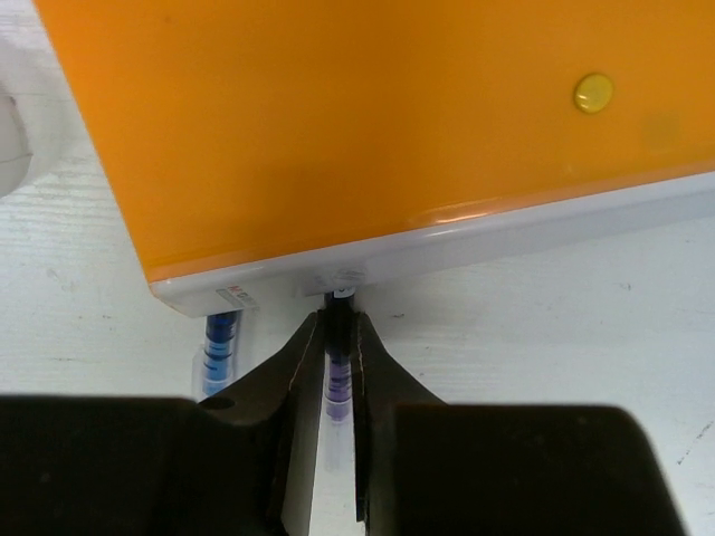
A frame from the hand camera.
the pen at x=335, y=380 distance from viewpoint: 15.4 centimeters
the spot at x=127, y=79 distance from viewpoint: 9.3 centimeters
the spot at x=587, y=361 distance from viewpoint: 15.3 centimeters
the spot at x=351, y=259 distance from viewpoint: 11.0 centimeters
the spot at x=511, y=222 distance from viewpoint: 10.5 centimeters
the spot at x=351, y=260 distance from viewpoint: 11.0 centimeters
